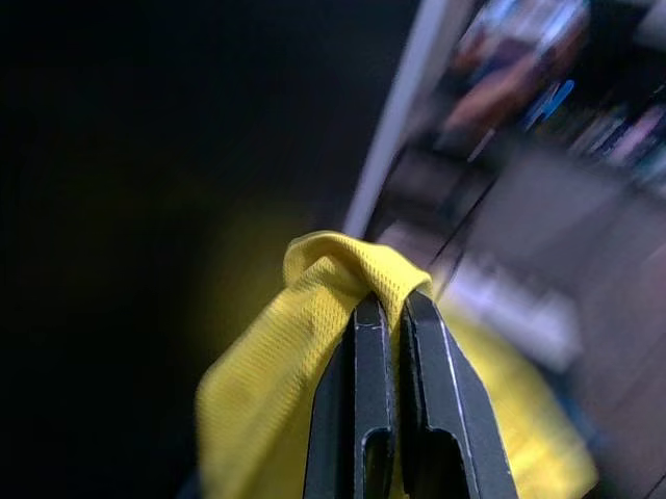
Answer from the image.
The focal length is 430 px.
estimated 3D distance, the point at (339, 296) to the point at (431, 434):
2 inches
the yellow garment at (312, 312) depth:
4 inches
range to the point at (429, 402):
3 inches
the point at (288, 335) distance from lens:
4 inches
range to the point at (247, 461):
4 inches
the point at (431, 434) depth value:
3 inches
